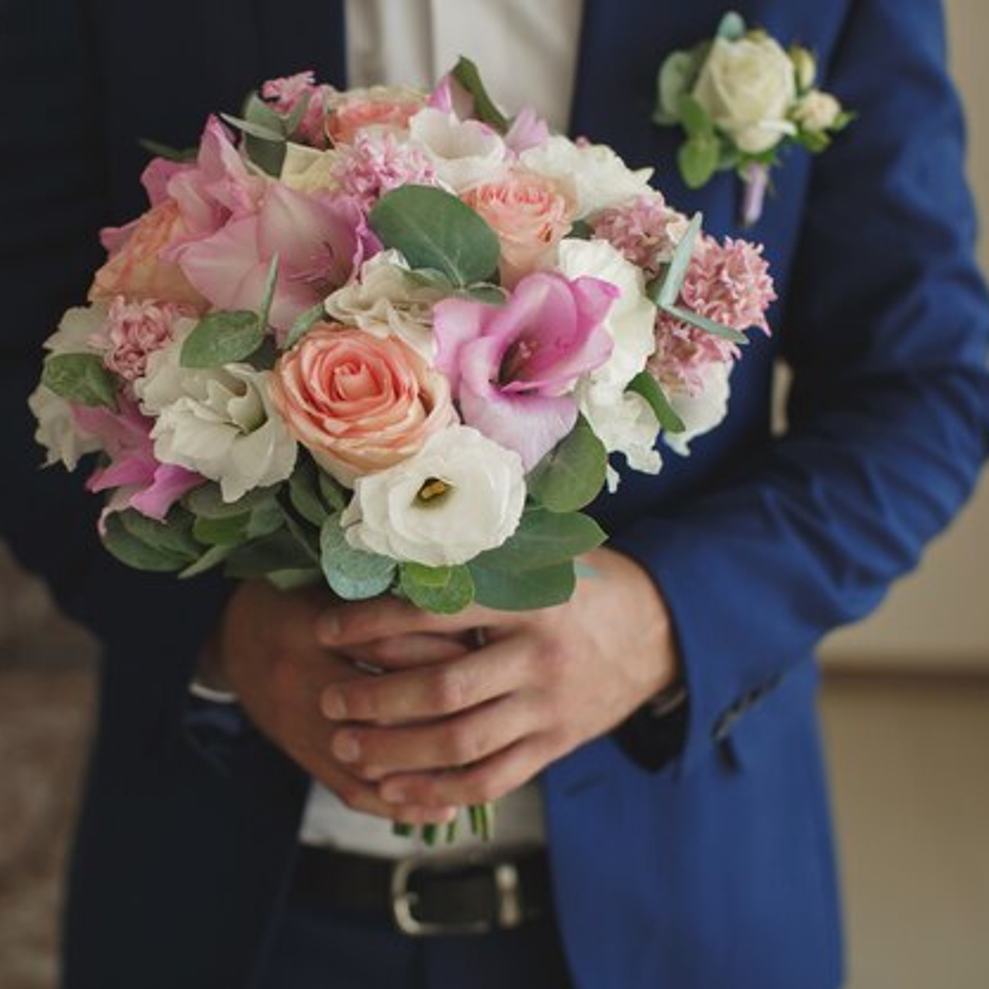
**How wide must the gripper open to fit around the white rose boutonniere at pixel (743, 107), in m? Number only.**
0.087

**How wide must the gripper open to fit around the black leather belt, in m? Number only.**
0.038

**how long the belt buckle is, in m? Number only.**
0.062

